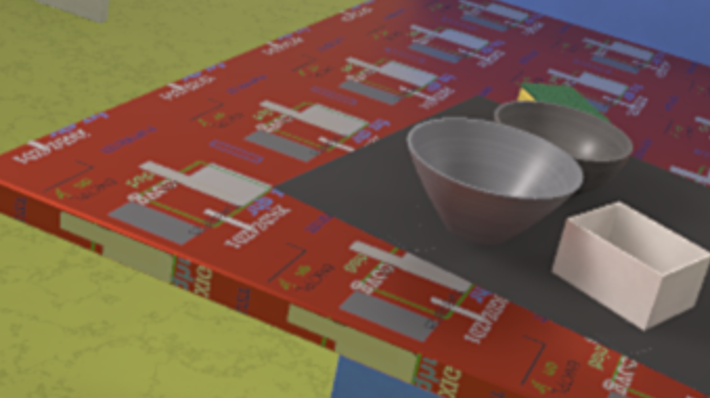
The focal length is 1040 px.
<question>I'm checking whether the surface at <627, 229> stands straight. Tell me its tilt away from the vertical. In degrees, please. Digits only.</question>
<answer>0</answer>
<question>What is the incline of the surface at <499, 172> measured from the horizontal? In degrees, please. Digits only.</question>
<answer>55</answer>
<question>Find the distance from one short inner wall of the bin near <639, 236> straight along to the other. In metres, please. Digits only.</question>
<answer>0.091</answer>
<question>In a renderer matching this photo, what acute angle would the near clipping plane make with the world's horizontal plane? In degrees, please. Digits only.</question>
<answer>63</answer>
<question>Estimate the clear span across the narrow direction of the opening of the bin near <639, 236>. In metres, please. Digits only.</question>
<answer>0.071</answer>
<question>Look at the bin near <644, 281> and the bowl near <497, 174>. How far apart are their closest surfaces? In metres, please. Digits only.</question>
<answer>0.014</answer>
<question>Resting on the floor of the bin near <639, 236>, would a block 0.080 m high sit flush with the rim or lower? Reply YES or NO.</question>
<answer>NO</answer>
